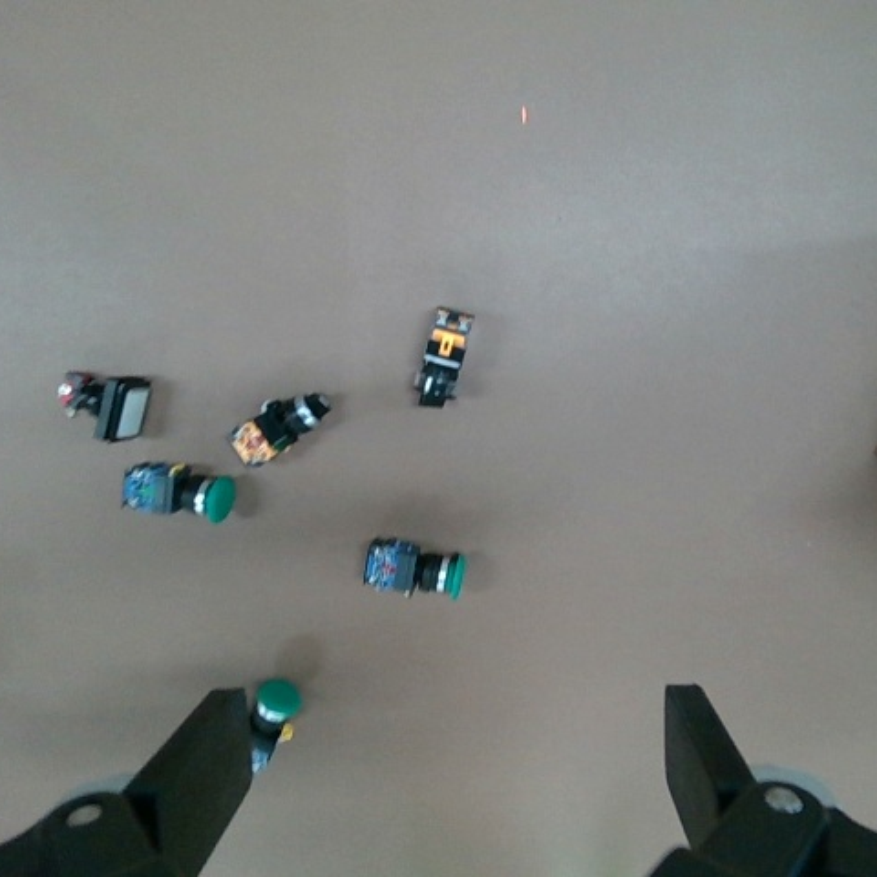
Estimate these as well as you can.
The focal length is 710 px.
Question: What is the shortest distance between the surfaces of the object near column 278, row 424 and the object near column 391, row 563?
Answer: 99 mm

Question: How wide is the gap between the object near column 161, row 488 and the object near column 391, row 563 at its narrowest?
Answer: 114 mm

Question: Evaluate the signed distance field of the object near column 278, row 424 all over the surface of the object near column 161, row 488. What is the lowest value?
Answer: 24 mm

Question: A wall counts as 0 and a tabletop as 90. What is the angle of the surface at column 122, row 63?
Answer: 90 degrees

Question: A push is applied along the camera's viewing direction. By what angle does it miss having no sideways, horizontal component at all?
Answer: 12 degrees

